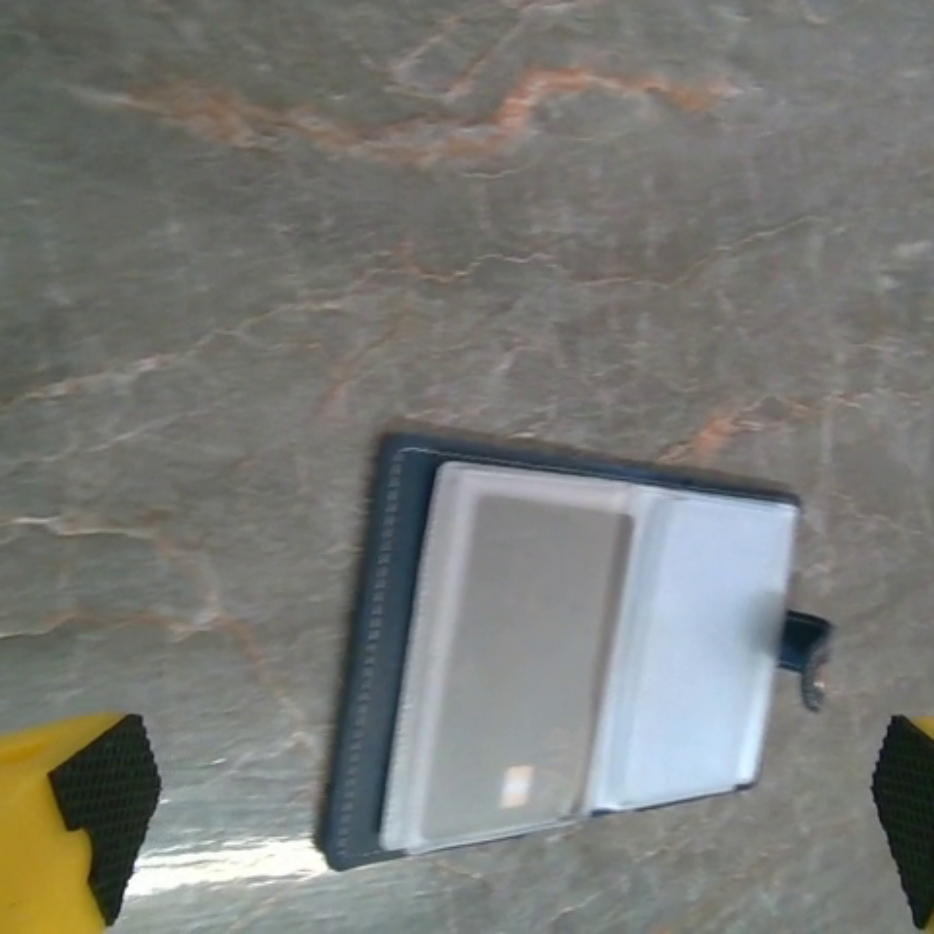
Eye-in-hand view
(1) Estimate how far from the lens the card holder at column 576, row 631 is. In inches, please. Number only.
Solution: 8.1
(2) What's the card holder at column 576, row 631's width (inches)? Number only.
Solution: 4.0
